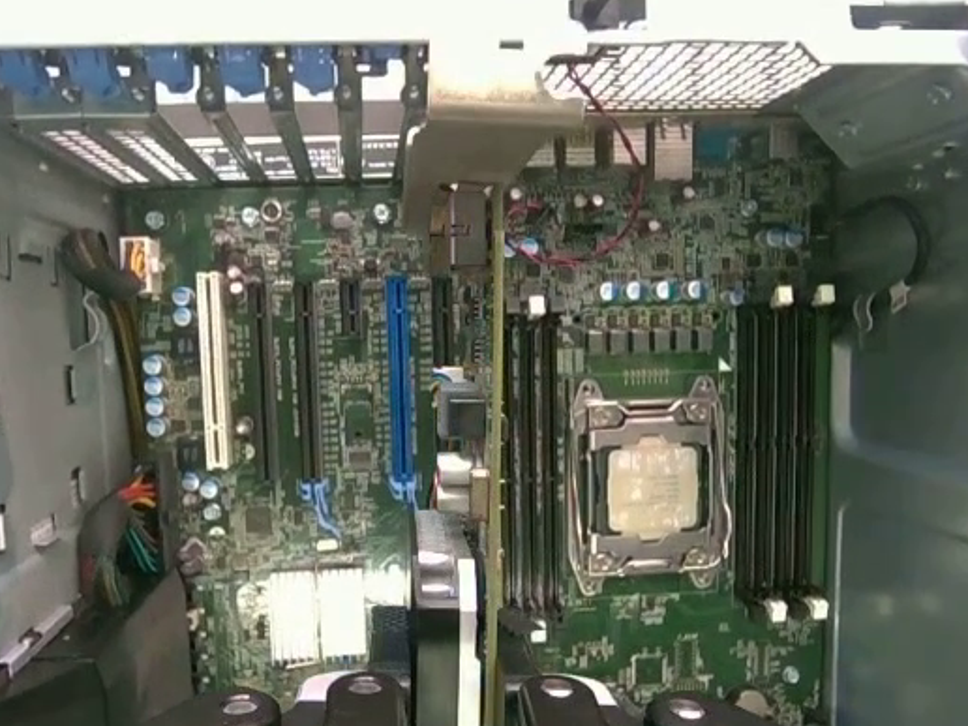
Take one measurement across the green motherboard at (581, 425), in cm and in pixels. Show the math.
True span ~ 31.5 cm
Opposite edges: (148, 421), (824, 428)
Span in pixels = sqrt((824 - 148)**2 + (428 - 421)**2) = 676 px
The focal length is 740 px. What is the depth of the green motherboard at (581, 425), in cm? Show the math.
Distance from the camera = focal length * true span / span in pixels = 740 * 31.5 / 676 = 34.5 cm
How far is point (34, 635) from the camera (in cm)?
23.1
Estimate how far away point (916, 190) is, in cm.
29.1
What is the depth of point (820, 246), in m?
0.345
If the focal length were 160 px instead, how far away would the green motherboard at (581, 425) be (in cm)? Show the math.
Distance from the camera = focal length * true span / span in pixels = 160 * 31.5 / 676 = 7.5 cm
